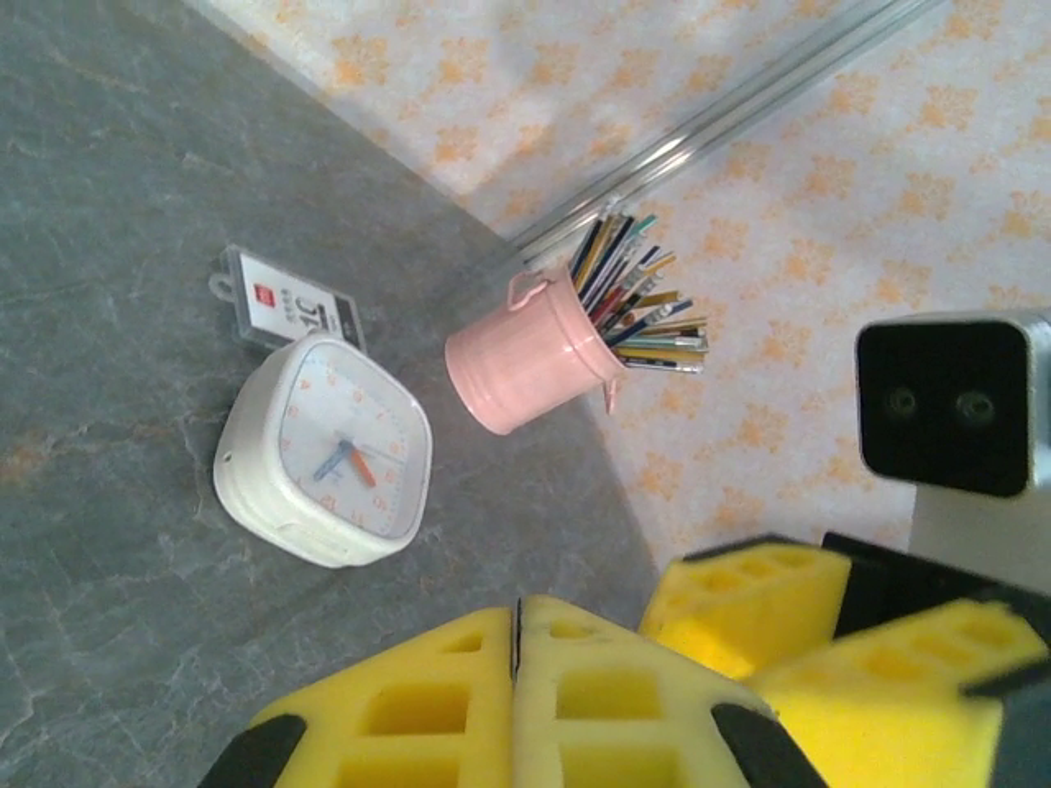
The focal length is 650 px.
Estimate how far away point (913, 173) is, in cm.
65.8
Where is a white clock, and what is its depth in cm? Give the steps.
Location: (322, 458)
Edge pixels: (235, 405), (424, 500)
Apparent size = sqrt((424 - 235)**2 + (500 - 405)**2) = 212 px
True size ~ 9.4 cm
Distance from the camera = focal length * true size / apparent size = 650 * 9.4 / 212 = 28.8 cm
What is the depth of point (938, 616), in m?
0.123
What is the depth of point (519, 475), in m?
0.508
